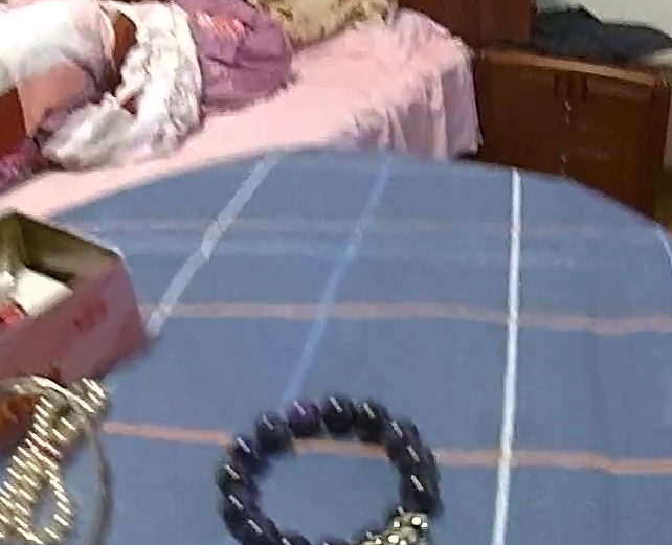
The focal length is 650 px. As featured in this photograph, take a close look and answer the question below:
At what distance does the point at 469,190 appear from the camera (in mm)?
421

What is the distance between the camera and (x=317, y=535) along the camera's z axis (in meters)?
0.20

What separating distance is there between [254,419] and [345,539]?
0.07 m

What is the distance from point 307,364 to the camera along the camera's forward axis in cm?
28.6

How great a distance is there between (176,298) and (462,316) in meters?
0.15

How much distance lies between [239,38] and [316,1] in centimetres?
47.4

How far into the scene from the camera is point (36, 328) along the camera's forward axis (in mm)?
266

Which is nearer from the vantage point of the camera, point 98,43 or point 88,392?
point 88,392

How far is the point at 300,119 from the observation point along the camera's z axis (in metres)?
1.17

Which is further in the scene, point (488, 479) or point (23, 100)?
point (23, 100)

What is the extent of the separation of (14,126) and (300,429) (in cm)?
99.1

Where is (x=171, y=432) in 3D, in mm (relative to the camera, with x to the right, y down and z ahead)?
(-70, 65, 258)

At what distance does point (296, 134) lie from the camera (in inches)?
43.49

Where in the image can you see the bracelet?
(328, 478)

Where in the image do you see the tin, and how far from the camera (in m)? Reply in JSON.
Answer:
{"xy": [67, 322], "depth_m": 0.280}

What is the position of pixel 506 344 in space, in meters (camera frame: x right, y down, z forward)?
(0.076, 0.031, 0.281)

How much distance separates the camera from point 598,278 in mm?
320

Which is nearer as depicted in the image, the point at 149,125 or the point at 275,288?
the point at 275,288

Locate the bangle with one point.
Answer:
(24, 541)

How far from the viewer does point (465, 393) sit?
25.8 centimetres
